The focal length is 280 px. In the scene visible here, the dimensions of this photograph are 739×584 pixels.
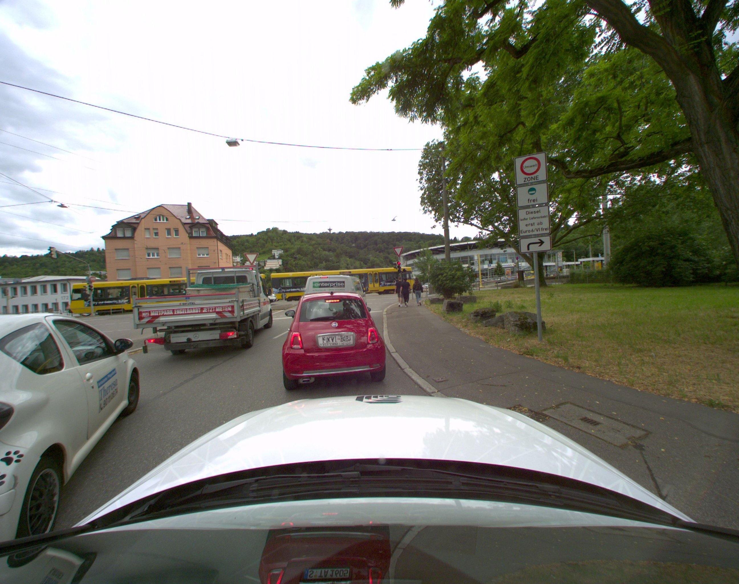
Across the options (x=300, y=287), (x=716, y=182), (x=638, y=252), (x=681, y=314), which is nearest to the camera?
(x=716, y=182)

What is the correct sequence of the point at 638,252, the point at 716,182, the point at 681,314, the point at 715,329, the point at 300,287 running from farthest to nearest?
the point at 300,287, the point at 638,252, the point at 681,314, the point at 715,329, the point at 716,182

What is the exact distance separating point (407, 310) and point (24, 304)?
73.9 m

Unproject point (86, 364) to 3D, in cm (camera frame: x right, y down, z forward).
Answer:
(-255, 65, 244)

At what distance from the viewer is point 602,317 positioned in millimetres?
7729

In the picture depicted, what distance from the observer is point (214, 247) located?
4714cm

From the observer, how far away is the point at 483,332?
297 inches

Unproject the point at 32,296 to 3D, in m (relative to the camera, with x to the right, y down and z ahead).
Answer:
(-61.37, 1.01, 49.67)

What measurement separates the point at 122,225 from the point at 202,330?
52146 mm

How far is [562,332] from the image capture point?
6.36 metres

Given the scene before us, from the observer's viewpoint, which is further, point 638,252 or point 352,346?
point 638,252

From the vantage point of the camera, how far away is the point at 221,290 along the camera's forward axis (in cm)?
812

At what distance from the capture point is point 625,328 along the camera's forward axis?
619cm

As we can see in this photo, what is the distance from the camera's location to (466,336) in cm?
737

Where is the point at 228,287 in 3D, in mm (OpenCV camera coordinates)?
(-4296, -69, 8149)

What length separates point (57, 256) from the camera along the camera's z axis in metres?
23.4

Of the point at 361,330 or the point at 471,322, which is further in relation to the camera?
the point at 471,322

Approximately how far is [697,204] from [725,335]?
58.0 feet

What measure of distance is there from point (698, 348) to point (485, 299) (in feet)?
40.4

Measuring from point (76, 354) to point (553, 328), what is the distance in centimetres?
846

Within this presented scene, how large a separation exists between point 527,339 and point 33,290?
7817 centimetres

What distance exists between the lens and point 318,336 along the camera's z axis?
13.7 ft
